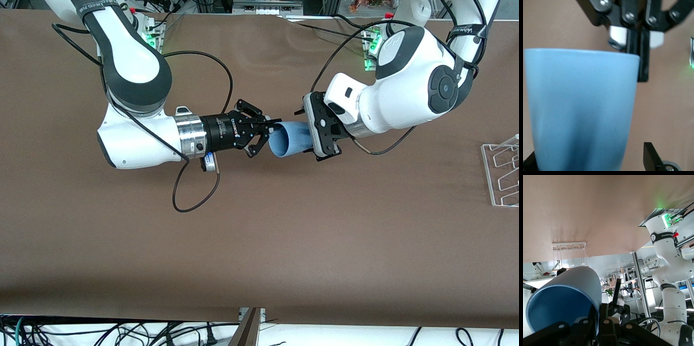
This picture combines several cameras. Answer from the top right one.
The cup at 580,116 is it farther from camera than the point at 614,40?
No
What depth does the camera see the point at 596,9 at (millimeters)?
Its depth is about 151 mm.
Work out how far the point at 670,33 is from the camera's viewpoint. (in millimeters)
Somewhere near 804 mm.
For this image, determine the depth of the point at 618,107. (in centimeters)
Maybe 10.2 cm.
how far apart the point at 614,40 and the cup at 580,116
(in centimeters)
I get 9.8 cm.
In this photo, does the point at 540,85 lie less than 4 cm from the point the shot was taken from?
No
